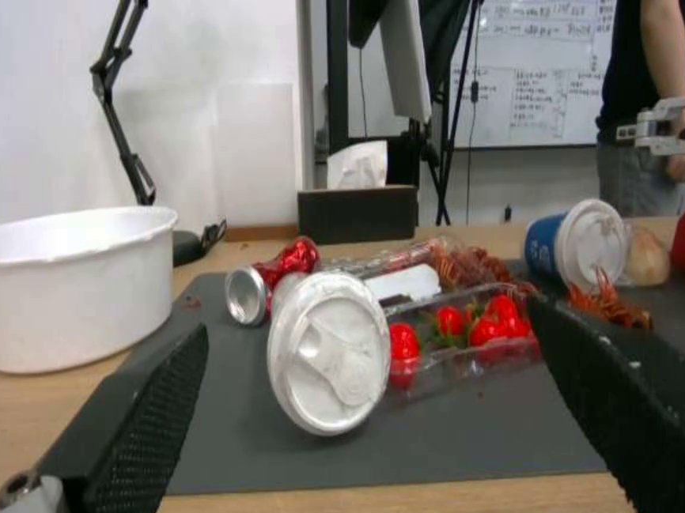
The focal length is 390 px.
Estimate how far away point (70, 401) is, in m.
0.337
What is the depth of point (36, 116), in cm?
79.4
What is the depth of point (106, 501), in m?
0.073
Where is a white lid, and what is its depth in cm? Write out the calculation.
Location: (329, 348)
Edges: (267, 353), (389, 353)
Span in pixels = 389 − 267 = 122 px
Real span ≈ 8.5 cm
Depth = focal length × real span / span in pixels = 390 × 8.5 / 122 = 27.2 cm
